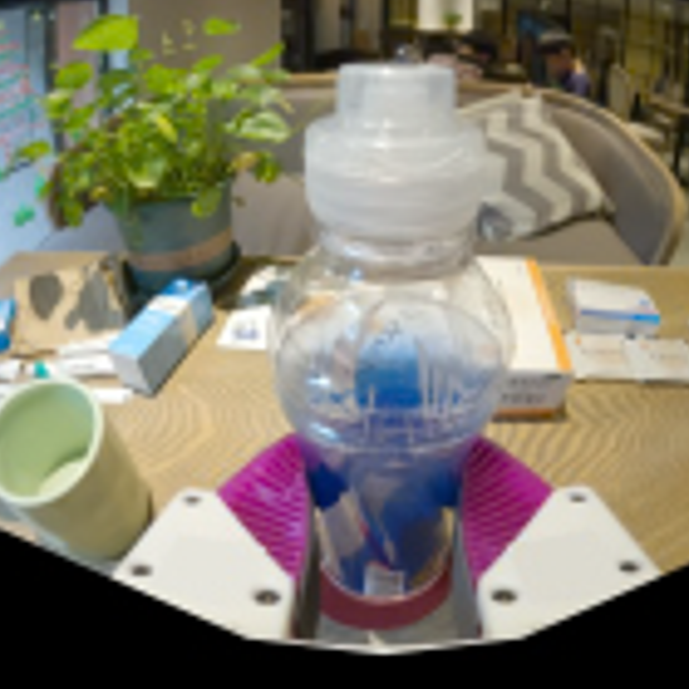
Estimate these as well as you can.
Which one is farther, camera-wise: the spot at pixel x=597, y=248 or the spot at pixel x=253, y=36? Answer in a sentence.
The spot at pixel x=253, y=36 is the farther one.
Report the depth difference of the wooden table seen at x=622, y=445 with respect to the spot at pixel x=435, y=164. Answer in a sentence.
The gap is 0.203 m.
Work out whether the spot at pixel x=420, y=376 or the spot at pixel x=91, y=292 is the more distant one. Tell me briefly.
The spot at pixel x=91, y=292.
